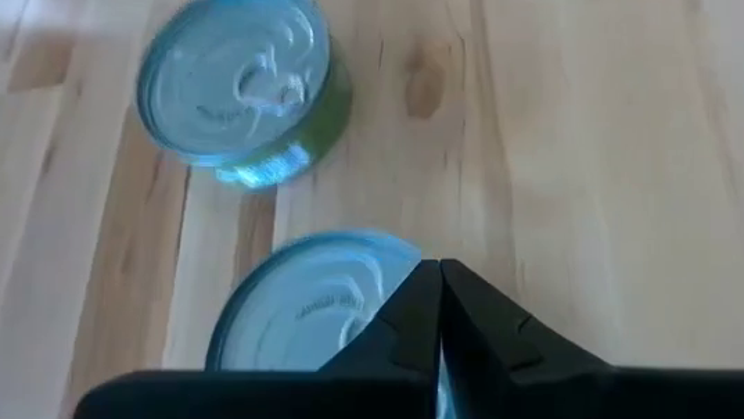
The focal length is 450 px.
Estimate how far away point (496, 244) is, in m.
0.17
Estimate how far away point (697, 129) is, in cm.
17.0
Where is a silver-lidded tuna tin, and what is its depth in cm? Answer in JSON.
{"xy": [247, 93], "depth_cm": 17.9}
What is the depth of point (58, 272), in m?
0.20
